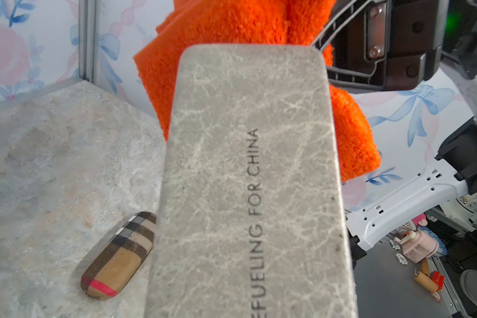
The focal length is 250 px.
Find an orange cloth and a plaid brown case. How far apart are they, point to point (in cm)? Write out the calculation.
Orange cloth: pixel (265, 4), depth ≈ 11.0 cm
Plaid brown case: pixel (113, 268), depth ≈ 36.8 cm
Difference across the image ≈ 28.2 cm
Depth difference = 36.8 - 11.0 = 25.8 cm
Distance = √(difference across the image² + depth difference²) = √(28.2² + 25.8²) = 38.2 cm
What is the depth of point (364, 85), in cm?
16.3
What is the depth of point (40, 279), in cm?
35.3
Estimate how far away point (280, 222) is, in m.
0.08
